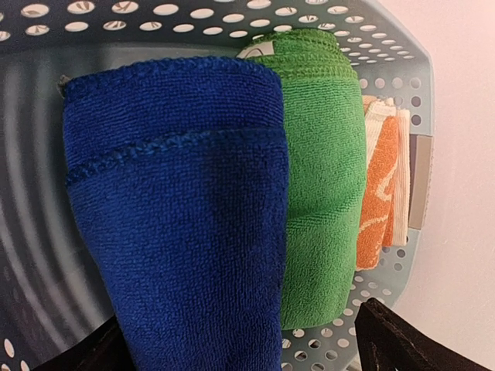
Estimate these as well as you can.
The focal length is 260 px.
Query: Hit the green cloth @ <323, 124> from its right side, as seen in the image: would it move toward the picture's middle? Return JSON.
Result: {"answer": "yes"}
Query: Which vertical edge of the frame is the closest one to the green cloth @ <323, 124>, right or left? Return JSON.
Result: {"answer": "right"}
